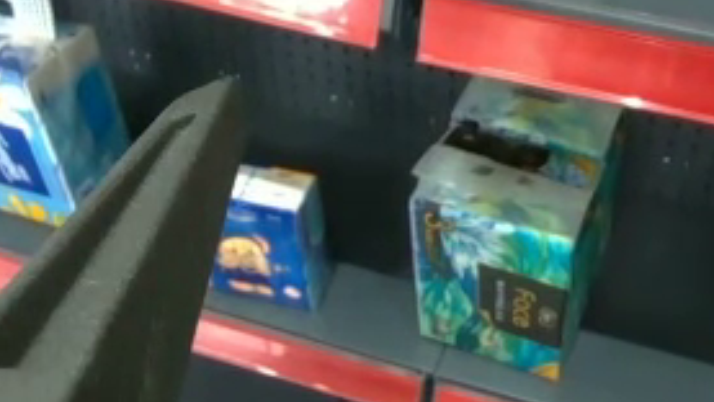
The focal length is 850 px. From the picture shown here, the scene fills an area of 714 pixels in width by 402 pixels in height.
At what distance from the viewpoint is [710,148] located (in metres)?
0.774

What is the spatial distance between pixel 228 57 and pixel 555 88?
542 mm

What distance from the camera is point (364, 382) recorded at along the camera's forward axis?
73.5cm

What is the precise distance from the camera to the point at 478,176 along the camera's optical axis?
616 mm

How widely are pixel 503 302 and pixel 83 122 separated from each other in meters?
0.404

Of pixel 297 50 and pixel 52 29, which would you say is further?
pixel 297 50

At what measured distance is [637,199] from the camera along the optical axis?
82.9cm

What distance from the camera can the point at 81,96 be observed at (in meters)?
0.780

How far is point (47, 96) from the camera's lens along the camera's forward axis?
0.743 metres

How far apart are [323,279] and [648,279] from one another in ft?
0.992

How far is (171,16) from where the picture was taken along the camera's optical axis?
0.914 m

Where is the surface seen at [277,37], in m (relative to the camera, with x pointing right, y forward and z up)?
(-0.078, 0.876, 0.167)

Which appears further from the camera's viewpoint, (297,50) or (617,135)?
(297,50)

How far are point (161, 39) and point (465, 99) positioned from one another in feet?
1.322

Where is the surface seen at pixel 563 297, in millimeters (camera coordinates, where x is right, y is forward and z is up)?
(156, 627, -74)

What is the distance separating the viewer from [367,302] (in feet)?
2.531

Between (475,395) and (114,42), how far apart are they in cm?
54.5

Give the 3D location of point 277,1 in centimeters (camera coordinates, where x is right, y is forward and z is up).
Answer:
(-4.4, 48.6, 11.3)

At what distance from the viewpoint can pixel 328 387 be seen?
29.37 inches

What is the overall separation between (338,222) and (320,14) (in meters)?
0.378
